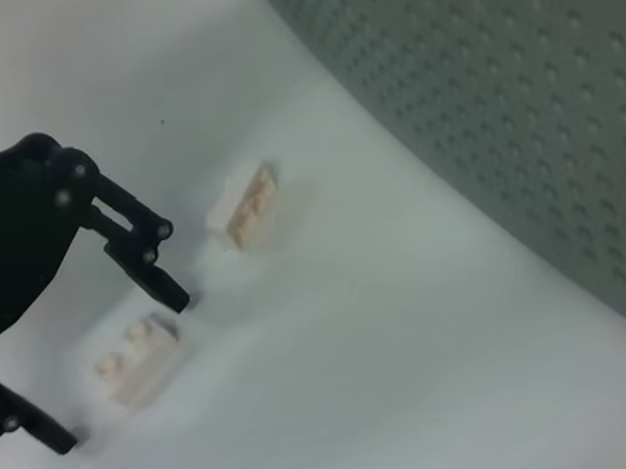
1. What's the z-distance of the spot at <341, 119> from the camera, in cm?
37.9 centimetres.
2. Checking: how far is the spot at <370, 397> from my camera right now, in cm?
30.7 centimetres.
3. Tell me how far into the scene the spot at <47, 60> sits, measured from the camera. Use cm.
47.1 centimetres.
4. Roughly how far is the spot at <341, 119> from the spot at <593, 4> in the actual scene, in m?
0.202 metres.
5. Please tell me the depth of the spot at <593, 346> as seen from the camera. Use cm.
29.0 centimetres.
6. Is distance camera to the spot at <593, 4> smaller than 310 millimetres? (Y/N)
Y.
